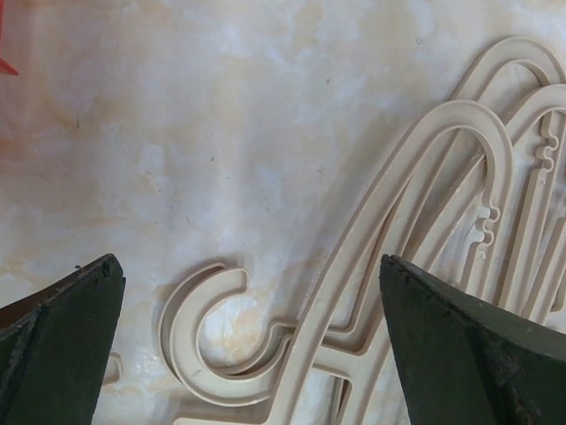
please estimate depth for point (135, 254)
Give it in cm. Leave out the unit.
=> 23.1
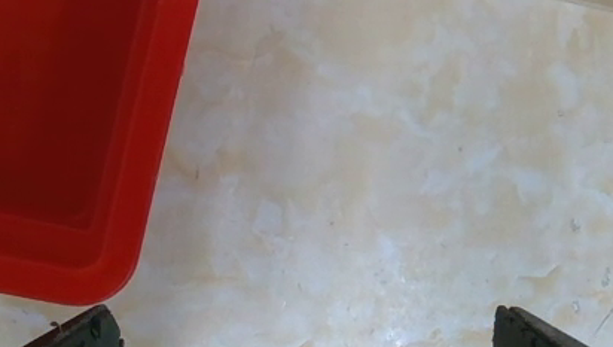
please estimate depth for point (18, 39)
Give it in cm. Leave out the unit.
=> 28.7
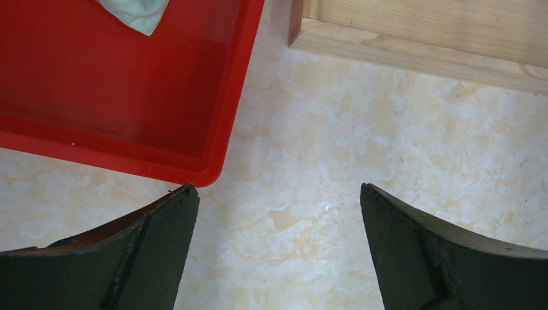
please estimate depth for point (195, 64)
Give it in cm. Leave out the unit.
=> 31.1
